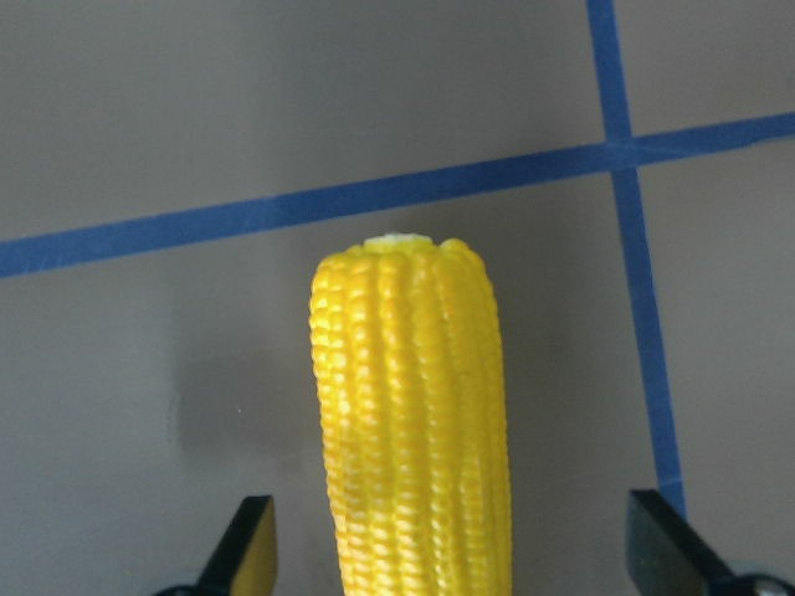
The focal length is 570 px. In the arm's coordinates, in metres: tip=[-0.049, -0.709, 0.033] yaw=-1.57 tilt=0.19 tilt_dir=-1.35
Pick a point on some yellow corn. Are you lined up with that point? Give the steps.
Yellow corn: pixel (406, 347)
Where the gripper would land: (445, 506)
Error right in the image ≈ -0.014 m
Error up in the image ≈ 0.048 m
Image right, in the arm's axes = (cos(yaw), sin(yaw)) = (cos(-1.57), sin(-1.57)) = (0.001, -1.000)
Image up, in the arm's axes = (-sin(yaw), cos(yaw)) = (1.000, 0.001)
Move = error right × image right + error up × image up = -0.014 × (0.001, -1.000) + 0.048 × (1.000, 0.001) = (0.048, 0.014) m
Goal = tip + move = (-0.049, -0.709) + (0.048, 0.014) = (-0.001, -0.695) m
Distance to move = √(0.048² + 0.014²) = 0.050 m
Lined up (within 0.02 m)? 0.050 ≥ 0.02, so no
